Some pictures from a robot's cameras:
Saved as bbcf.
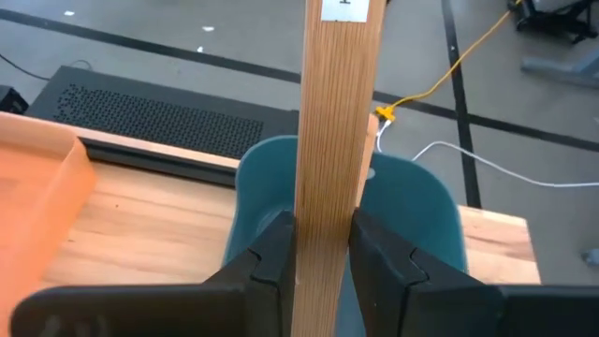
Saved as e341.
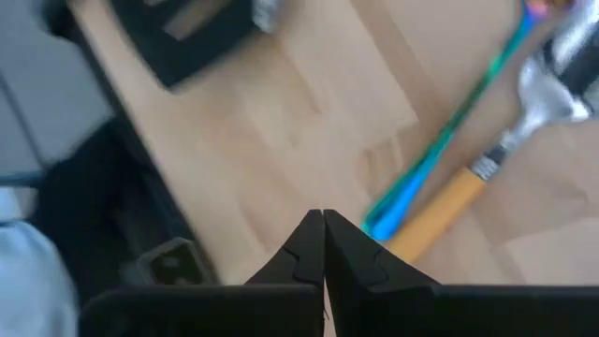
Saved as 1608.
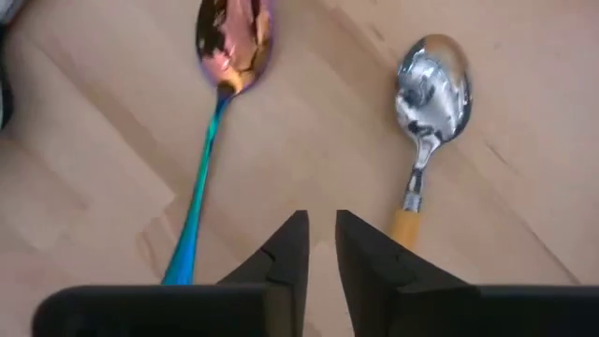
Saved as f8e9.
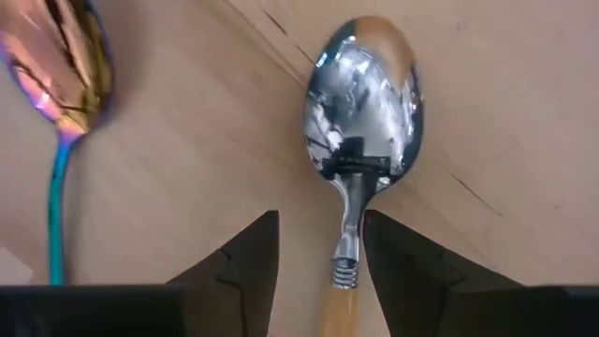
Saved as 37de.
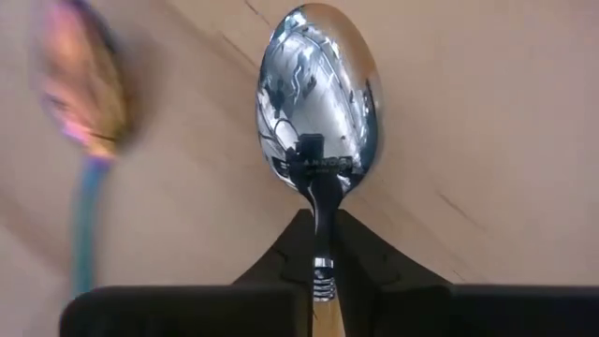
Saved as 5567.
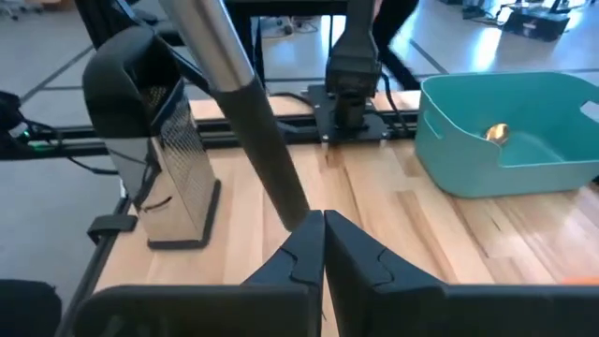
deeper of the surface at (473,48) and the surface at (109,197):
The surface at (473,48).
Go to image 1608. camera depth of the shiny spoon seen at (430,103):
6 inches.
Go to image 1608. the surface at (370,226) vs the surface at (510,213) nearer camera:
The surface at (370,226).
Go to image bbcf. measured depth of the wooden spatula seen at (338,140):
4 inches.
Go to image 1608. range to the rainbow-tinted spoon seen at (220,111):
7 inches.
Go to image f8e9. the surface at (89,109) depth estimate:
4 inches.
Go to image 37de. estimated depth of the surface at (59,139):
6 inches.
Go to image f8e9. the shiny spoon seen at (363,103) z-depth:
4 inches.
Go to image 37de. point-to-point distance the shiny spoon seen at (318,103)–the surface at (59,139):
5 inches.
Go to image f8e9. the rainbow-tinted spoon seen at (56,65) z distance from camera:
4 inches.
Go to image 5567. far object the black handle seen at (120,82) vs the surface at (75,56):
The surface at (75,56).
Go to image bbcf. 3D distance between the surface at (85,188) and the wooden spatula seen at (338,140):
13 inches.
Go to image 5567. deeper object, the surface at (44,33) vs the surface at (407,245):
The surface at (44,33).
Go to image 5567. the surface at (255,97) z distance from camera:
4 inches.
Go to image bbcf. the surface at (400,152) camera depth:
58 inches.
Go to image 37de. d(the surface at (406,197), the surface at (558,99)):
3 inches.
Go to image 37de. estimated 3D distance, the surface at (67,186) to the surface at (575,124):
9 inches.
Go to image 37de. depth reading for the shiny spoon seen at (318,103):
4 inches.
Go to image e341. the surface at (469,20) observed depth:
6 inches.
